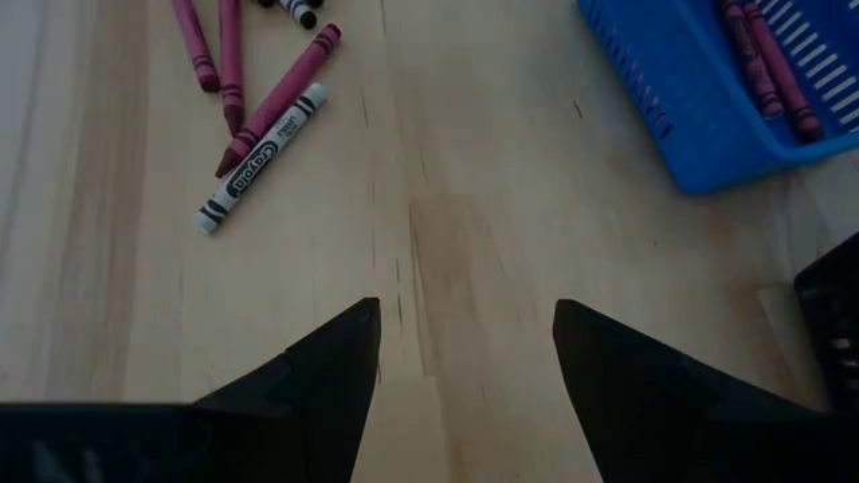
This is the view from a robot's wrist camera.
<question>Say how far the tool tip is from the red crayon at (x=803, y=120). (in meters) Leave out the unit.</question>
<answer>0.208</answer>
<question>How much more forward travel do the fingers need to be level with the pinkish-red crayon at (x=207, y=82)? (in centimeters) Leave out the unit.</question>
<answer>11.2</answer>
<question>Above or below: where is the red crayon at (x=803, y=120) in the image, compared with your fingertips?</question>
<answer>above</answer>
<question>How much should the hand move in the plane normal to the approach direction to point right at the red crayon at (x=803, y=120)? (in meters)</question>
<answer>0.167 to the right and 0.041 up</answer>
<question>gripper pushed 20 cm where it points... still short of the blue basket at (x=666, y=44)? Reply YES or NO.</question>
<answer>NO</answer>
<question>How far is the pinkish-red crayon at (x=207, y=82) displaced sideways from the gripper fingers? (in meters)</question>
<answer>0.112 to the left</answer>
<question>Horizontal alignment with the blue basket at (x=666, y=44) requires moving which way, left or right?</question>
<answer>right</answer>
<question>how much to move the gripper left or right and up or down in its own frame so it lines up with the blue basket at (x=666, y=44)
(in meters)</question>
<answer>0.082 to the right and 0.072 up</answer>
